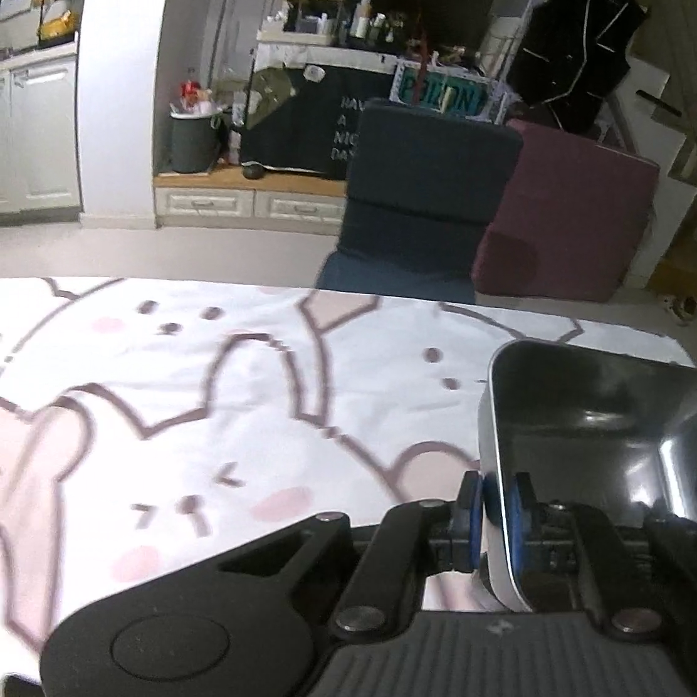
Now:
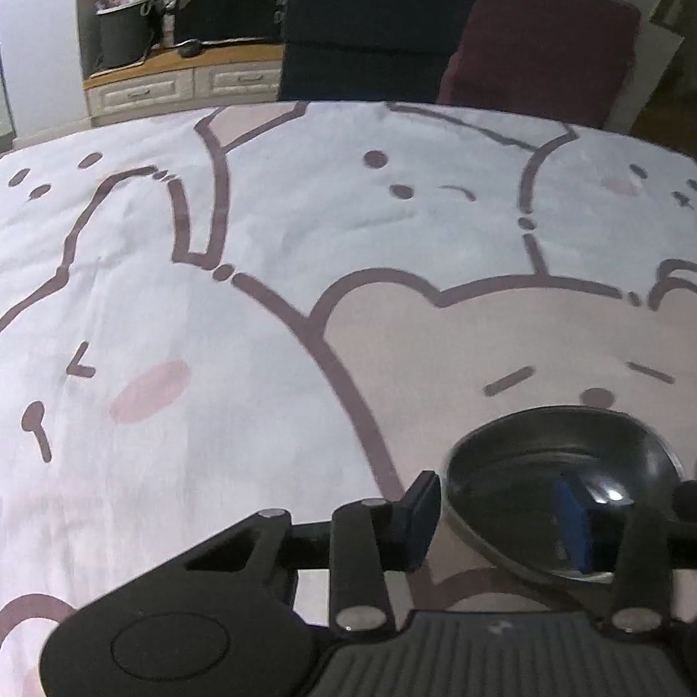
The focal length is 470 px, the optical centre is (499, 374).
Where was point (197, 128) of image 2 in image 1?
[297, 307]
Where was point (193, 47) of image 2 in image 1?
[256, 170]
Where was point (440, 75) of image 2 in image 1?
[479, 240]
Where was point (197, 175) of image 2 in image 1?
[304, 350]
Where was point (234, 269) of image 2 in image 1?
[340, 431]
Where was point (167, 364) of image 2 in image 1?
[296, 489]
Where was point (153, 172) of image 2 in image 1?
[268, 340]
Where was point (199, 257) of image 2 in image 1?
[313, 417]
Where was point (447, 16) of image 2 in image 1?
[486, 190]
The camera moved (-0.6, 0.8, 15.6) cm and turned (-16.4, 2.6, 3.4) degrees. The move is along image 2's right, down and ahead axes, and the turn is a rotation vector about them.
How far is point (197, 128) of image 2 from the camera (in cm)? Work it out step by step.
In image 1: (297, 307)
Lens distortion: too large to triangulate
Depth ≈ 29.6 cm
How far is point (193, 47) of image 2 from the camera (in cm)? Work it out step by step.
In image 1: (256, 170)
Lens distortion: too large to triangulate
Depth ≈ 118.6 cm
